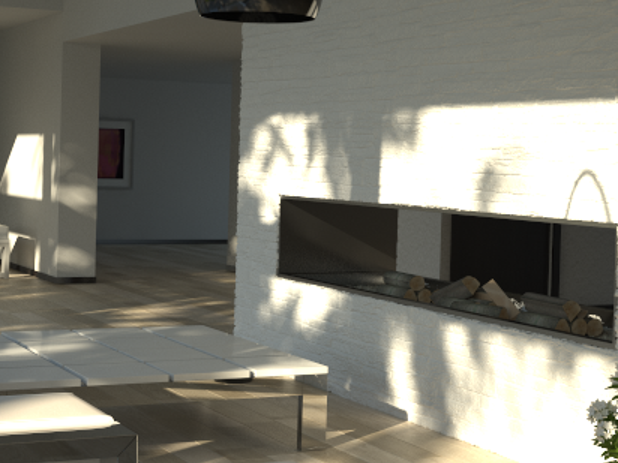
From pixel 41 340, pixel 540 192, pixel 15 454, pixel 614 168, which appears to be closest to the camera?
pixel 15 454

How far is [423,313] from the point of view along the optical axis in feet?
17.6

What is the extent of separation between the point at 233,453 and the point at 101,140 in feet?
36.3

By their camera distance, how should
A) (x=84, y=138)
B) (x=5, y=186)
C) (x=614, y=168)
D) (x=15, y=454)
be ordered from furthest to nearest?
1. (x=5, y=186)
2. (x=84, y=138)
3. (x=614, y=168)
4. (x=15, y=454)

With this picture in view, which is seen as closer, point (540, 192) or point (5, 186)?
point (540, 192)

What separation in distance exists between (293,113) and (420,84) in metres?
1.21

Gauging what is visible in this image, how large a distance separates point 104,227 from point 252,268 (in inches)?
353

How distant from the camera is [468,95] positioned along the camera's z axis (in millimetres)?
5082

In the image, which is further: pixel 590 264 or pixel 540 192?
pixel 590 264

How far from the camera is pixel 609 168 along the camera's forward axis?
4.35 metres

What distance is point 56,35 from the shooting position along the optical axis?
10790 millimetres

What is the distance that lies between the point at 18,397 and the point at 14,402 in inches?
1.7

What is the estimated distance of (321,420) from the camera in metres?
4.89

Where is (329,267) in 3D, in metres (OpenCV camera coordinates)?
(0.10, 0.18, 6.75)

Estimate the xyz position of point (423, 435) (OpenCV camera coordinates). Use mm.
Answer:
(447, 793, 5214)

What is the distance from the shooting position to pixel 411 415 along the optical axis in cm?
546

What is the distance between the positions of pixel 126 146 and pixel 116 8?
6299 mm

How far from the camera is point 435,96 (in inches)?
208

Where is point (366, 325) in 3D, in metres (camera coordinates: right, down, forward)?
(0.25, 0.41, 5.79)

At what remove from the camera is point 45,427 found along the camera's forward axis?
204 cm

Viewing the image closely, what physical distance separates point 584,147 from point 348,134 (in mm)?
1683

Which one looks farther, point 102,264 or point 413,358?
point 102,264

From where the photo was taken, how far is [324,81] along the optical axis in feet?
20.2
